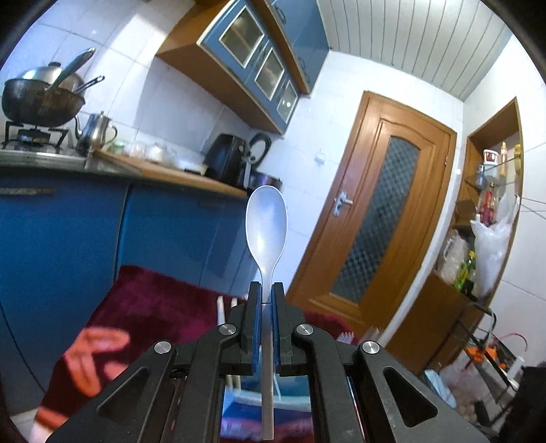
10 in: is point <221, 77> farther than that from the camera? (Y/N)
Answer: Y
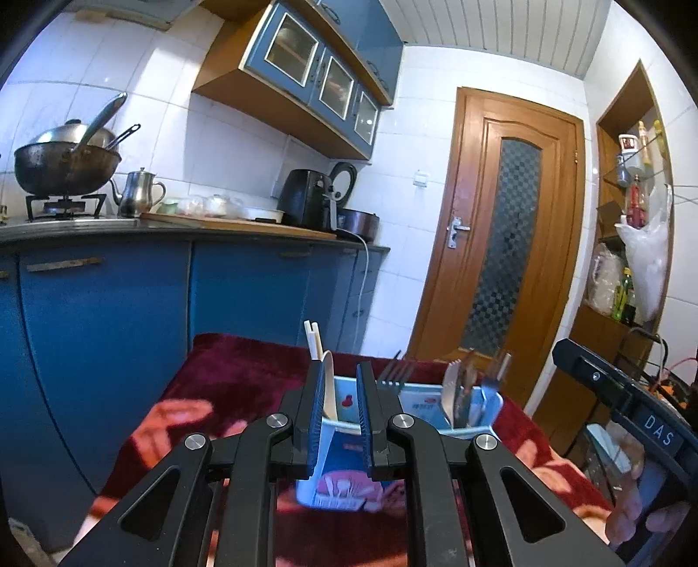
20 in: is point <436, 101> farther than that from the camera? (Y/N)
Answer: Y
